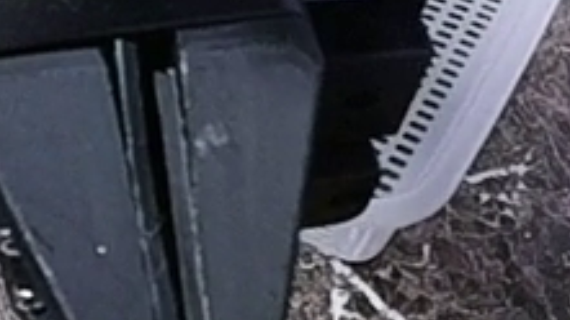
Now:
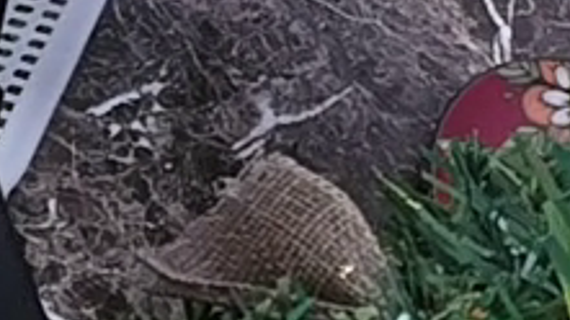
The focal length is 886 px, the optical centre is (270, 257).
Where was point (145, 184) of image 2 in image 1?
[507, 246]
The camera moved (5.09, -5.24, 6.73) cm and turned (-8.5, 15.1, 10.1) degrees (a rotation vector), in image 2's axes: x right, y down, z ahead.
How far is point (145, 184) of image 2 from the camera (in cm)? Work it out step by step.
Match in image 1: (507, 246)
Lens distortion: too large to triangulate
Depth by eye ≈ 40.0 cm
